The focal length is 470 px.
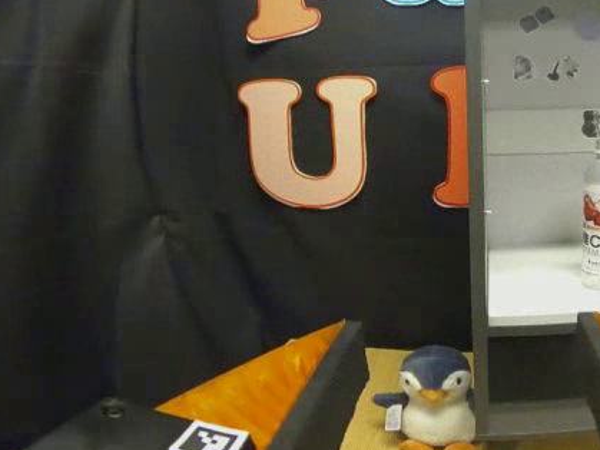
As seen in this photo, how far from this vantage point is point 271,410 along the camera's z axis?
0.382 feet

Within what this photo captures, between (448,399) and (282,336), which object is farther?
(282,336)

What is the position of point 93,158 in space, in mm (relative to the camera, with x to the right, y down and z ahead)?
(-517, -140, 1045)

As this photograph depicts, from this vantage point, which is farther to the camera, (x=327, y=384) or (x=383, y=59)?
(x=383, y=59)

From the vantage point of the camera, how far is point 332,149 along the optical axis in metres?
1.003

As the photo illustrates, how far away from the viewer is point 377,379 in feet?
3.112

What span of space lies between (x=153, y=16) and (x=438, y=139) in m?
0.827

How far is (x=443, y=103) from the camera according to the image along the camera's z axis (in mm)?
881

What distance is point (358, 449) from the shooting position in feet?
2.322

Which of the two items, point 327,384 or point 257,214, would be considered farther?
point 257,214

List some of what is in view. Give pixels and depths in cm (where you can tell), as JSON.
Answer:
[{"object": "grey cabinet", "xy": [487, 171]}, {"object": "small penguin plush", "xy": [434, 401], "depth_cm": 60.8}]

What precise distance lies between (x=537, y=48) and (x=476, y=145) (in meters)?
0.394

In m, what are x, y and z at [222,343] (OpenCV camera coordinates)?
(-0.244, 0.385, 1.289)

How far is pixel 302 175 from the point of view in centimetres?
104.8

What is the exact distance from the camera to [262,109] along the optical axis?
103.6 cm

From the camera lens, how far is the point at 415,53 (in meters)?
0.874

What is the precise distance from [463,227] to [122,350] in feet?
2.999

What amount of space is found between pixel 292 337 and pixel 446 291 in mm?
440
